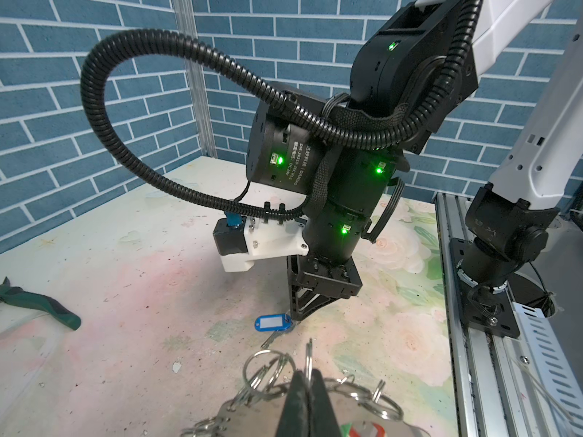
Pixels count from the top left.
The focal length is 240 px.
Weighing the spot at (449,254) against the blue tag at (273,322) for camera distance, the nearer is the blue tag at (273,322).
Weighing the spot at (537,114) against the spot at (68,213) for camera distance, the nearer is the spot at (537,114).
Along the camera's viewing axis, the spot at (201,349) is thirty centimetres out.
